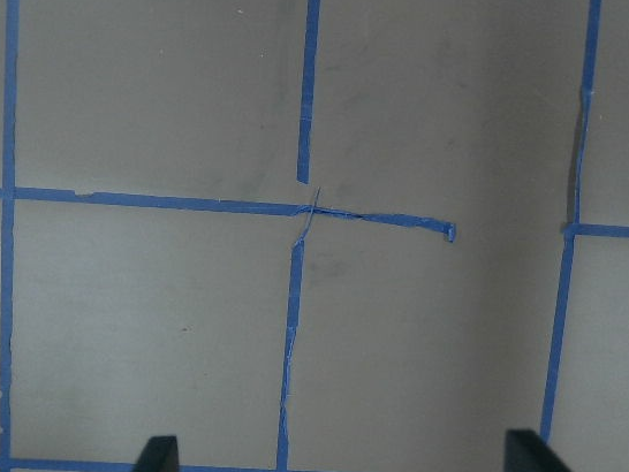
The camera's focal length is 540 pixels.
1. Checking: how far is point x=266, y=310 from my camera right now, in centimeters? Reply in plain English.
It's 46.4 centimetres away.
2. Checking: how far is point x=407, y=157 from my camera right now, in centimeters? Reply in plain English.
It's 46.4 centimetres away.
3. Checking: how far is point x=257, y=453 from my camera right now, in centimeters? Reply in plain English.
It's 47.1 centimetres away.
4. Checking: how far is point x=230, y=234 from my camera right now, in centimeters? Reply in plain English.
It's 45.7 centimetres away.
5. Checking: how far is point x=569, y=149 from my camera right now, in centimeters? Reply in plain English.
It's 47.3 centimetres away.
6. Checking: how far is point x=570, y=220 from my camera right now, in centimeters? Reply in plain English.
It's 47.7 centimetres away.
7. How far back from the lens is point x=448, y=175, in centimeters? Reply in plain English.
Looks like 46.7 centimetres.
